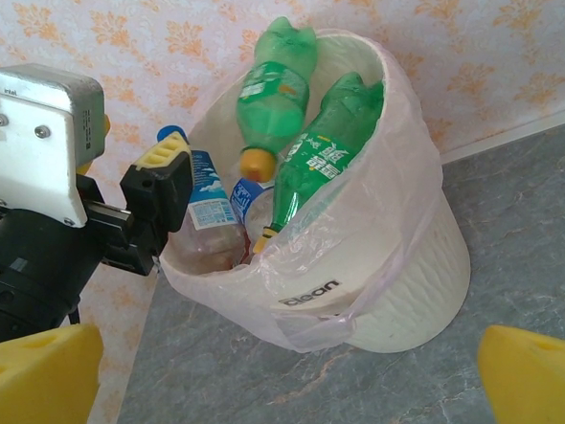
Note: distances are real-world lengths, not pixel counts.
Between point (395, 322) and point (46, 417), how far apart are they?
350mm

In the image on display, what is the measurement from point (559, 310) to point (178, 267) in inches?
15.23

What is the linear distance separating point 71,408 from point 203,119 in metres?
0.381

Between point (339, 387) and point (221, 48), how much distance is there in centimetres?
46.6

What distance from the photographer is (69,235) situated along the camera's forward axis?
0.209 metres

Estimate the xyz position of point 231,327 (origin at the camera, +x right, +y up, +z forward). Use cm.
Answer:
(-8.8, -20.0, 65.4)

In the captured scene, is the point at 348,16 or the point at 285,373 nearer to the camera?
the point at 348,16

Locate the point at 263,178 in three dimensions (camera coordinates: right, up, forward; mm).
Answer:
(-15, 28, 308)

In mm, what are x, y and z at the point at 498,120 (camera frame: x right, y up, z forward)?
(314, 134, 530)

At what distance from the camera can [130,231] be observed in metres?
0.224

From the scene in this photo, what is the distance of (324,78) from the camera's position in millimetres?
406

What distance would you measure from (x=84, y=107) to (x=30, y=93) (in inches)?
0.90

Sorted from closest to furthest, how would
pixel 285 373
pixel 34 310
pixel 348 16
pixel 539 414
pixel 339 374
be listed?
1. pixel 539 414
2. pixel 34 310
3. pixel 348 16
4. pixel 339 374
5. pixel 285 373

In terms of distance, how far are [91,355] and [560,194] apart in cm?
51.9

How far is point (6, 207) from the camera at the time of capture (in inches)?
8.44

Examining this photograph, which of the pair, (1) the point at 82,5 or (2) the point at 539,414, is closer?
(2) the point at 539,414

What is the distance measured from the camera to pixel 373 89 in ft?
0.930

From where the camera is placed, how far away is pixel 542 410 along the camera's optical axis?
0.236 feet

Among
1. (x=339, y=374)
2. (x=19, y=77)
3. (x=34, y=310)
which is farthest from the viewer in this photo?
(x=339, y=374)

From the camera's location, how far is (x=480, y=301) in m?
0.434

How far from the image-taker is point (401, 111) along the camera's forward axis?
236mm

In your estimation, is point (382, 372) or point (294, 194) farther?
point (382, 372)

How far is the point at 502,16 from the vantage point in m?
0.416
